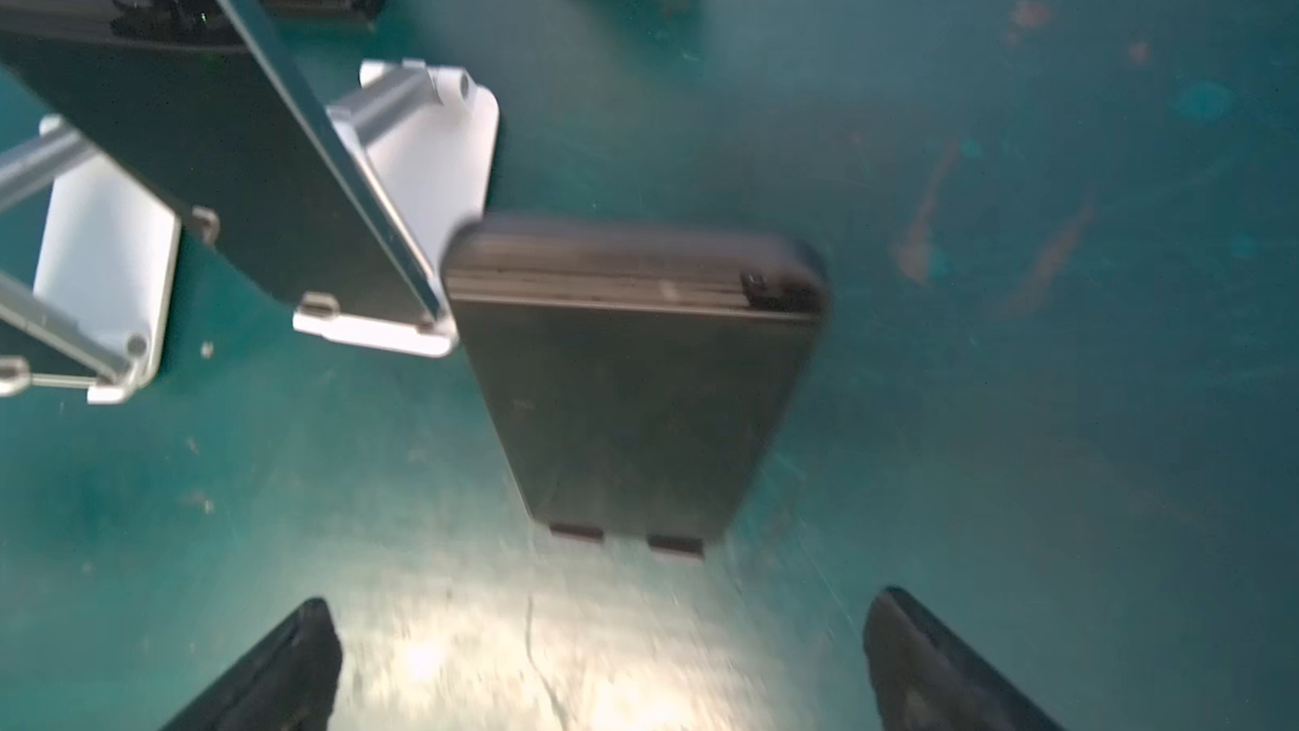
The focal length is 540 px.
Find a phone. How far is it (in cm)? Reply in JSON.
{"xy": [638, 334], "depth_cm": 10.2}
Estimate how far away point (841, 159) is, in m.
0.223
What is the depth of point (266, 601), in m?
0.225
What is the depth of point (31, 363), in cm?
21.5
